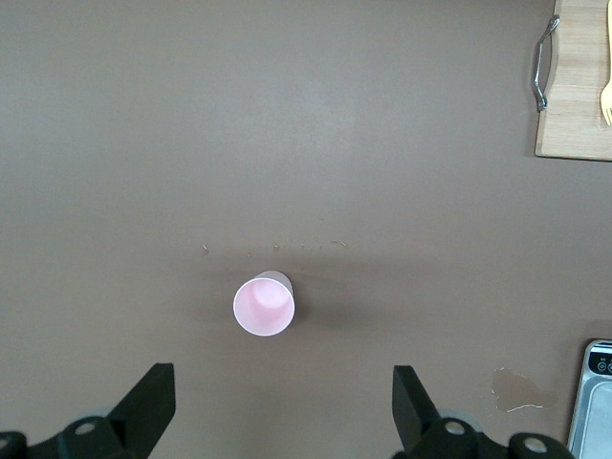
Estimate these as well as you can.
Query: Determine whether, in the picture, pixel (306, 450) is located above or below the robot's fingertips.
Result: Below.
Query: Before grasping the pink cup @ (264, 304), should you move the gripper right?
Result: Nope.
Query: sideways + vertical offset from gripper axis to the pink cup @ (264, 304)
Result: Left by 0.055 m, then down by 0.074 m.
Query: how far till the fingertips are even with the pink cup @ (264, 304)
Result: 0.372 m.
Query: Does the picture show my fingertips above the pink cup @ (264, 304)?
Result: Nope.
